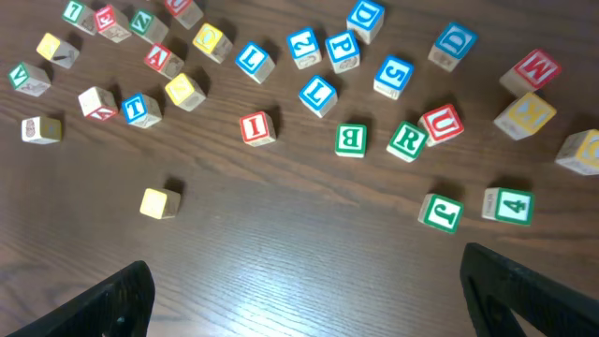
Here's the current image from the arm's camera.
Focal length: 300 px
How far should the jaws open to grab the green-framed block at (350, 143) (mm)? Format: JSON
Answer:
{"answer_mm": 31}
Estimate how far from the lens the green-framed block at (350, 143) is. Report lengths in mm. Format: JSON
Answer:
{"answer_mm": 313}
